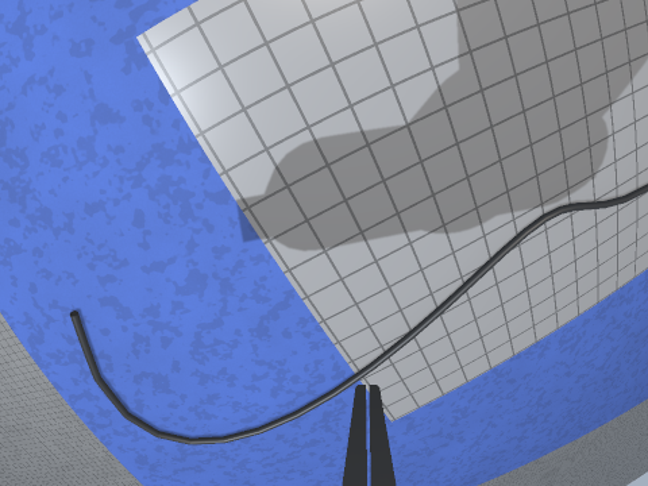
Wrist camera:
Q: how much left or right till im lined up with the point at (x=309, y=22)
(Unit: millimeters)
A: To line the gripper up with the point at (x=309, y=22), it needs to move 19 mm to the left.
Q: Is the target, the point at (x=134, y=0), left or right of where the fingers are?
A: To line up with the point at (x=134, y=0), the gripper must shift left.
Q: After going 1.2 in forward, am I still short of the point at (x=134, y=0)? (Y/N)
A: Y
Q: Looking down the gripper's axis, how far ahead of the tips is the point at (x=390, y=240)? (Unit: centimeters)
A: The point at (x=390, y=240) lies ahead of the gripper tips, along the gripper axis, by 8.2 cm.
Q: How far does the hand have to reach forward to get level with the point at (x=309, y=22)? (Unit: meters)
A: Moving straight along its axis, the tool tip reaches the level of the point at (x=309, y=22) after 0.074 m.
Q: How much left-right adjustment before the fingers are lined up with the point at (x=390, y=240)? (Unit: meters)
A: Laterally, the point at (x=390, y=240) lies away from the gripper tips by 0.012 m to the right.
